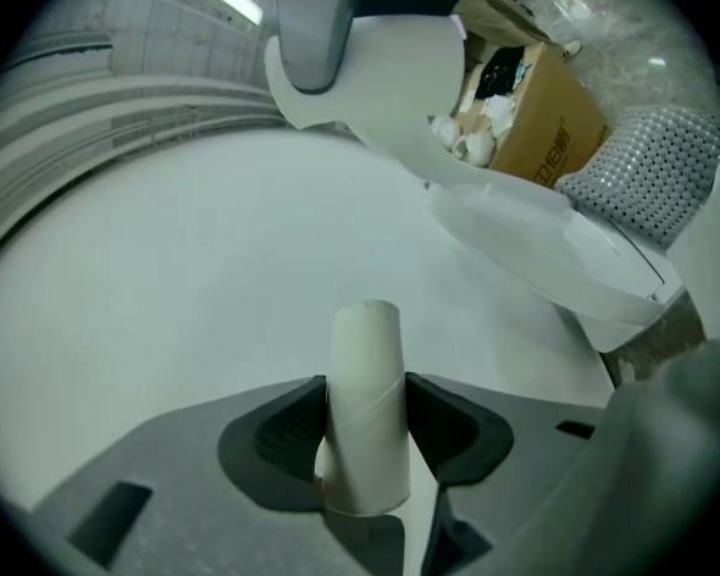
Calculate the distance from the spot at pixel (477,402) to the spot at pixel (420,444).
A: 2.0 inches
B: 10.6 inches
C: 3.5 inches
D: 6.1 inches
=> A: 2.0 inches
What distance is the spot at pixel (385,415) from the camera at?
A: 1.0 inches
B: 1.9 inches
C: 3.7 inches
=> C: 3.7 inches
Could you estimate how far the spot at pixel (376,342) is from the camera?
A: 4.2 inches
B: 14.7 inches
C: 6.4 inches
D: 9.7 inches
=> A: 4.2 inches
which is deeper the spot at pixel (310,396) or the spot at pixel (477,402)
A: the spot at pixel (310,396)
B: the spot at pixel (477,402)
=> A: the spot at pixel (310,396)
